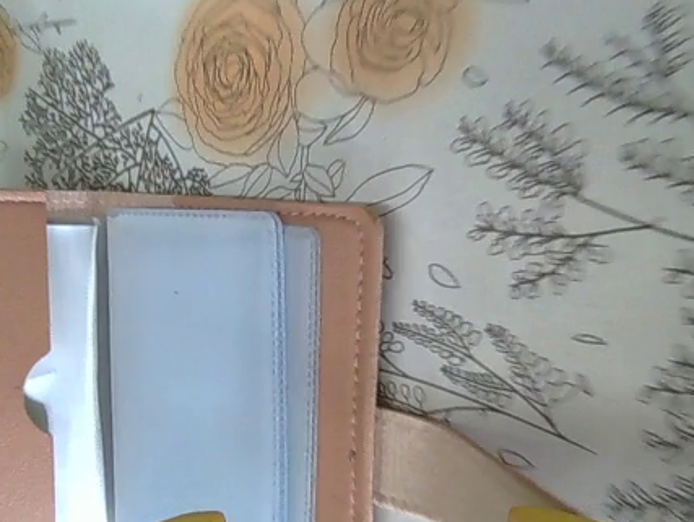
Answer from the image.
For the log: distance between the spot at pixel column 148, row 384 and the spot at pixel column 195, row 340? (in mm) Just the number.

20

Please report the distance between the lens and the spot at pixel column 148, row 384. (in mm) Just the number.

151

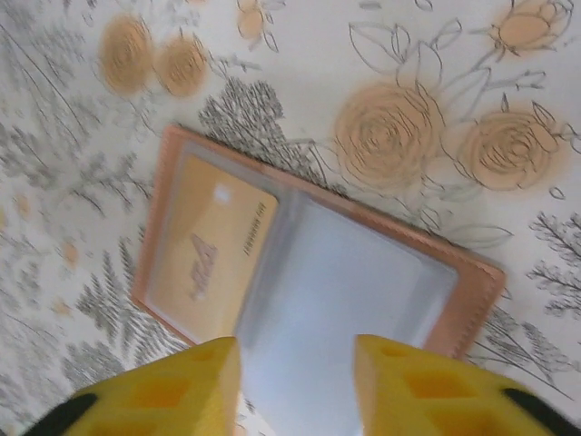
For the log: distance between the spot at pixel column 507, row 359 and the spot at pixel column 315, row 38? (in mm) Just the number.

141

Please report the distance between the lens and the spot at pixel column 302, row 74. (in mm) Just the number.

146

